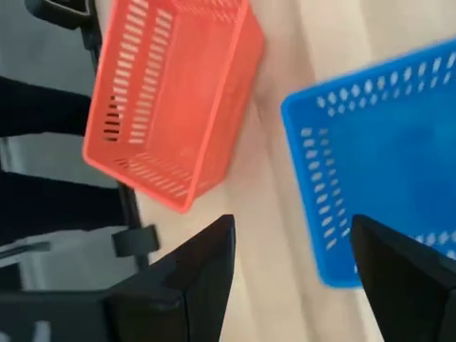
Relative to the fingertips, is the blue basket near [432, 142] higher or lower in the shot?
The blue basket near [432, 142] is higher in the shot.

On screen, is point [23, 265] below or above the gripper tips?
Point [23, 265] appears below the gripper tips in the image.

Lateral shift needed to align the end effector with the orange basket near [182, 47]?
The TCP must translate sideways to align with the orange basket near [182, 47], by 8.6cm to the left.

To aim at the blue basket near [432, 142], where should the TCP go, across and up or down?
For the TCP to aim directly at the blue basket near [432, 142], the required in-plane correction is 9.6cm to the right and 0.4cm up.

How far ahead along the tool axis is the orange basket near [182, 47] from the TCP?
In the gripper's forward direction, the gap from the tips to the orange basket near [182, 47] measures 19.8cm.

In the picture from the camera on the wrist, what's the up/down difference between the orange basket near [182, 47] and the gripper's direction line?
The up/down offset of the orange basket near [182, 47] from the tool axis, in the tool frame, is 6.4cm up.

